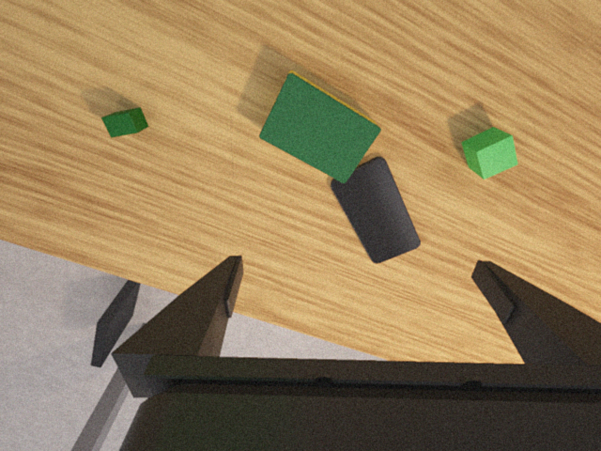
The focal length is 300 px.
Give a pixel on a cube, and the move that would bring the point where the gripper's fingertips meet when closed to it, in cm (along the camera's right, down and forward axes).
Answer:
[490, 152], offset (18.1, -9.4, 20.1)

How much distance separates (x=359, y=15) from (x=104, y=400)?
5.764ft

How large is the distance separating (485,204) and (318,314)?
0.982ft

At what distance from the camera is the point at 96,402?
2.21m

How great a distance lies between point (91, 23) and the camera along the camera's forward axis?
0.961 feet

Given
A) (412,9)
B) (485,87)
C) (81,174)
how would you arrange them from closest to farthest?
(412,9)
(485,87)
(81,174)

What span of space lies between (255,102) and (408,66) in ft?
0.54

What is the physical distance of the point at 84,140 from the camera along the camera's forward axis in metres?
0.35

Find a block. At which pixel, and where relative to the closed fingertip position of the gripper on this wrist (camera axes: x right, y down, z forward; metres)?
(125,122), offset (-0.207, -0.124, 0.194)

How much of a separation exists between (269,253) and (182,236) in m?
0.13

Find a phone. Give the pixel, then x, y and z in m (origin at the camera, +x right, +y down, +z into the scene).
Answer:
[377,210], at (0.100, -0.019, 0.392)

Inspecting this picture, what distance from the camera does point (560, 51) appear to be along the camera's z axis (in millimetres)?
303

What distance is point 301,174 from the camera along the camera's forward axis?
375 mm

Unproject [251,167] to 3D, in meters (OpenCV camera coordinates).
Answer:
(-0.061, -0.071, 0.371)

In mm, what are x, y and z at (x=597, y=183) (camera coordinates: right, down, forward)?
(375, -53, 378)

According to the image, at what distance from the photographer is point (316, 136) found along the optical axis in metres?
0.32

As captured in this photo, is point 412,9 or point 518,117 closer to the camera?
point 412,9

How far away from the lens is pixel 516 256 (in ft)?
1.45

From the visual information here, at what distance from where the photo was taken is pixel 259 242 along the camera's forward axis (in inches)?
16.96

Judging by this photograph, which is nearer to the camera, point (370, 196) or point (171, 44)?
point (171, 44)

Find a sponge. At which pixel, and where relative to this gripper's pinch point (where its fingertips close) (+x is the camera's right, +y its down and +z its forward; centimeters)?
(318,128), offset (-0.4, -11.8, 19.4)
